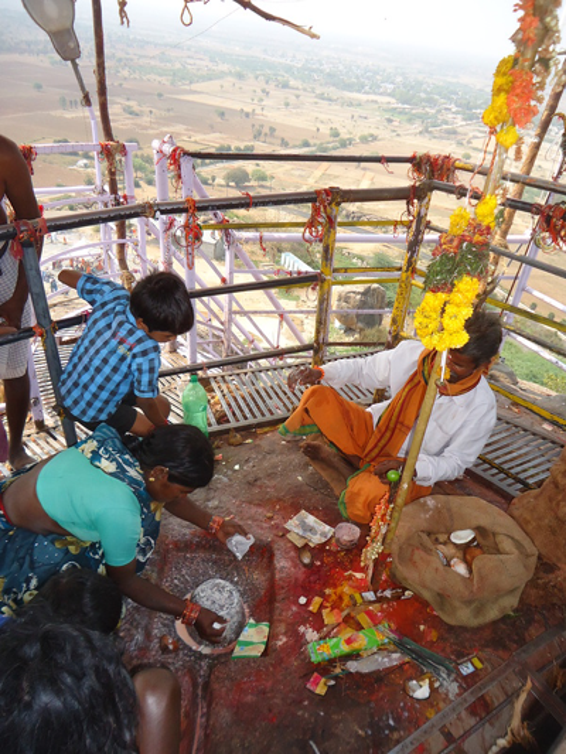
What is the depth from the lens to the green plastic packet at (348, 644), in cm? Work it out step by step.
Edges: (308, 654), (386, 636)
Real span parallel to the image plane ≈ 31.0 cm
Span in the image = √((386 - 308)² + (654 - 636)²) = 80 px
Focal length ≈ 470 px
Distance from the camera = focal length · real span / span in the image = 470 · 31.0 / 80 = 182.1 cm
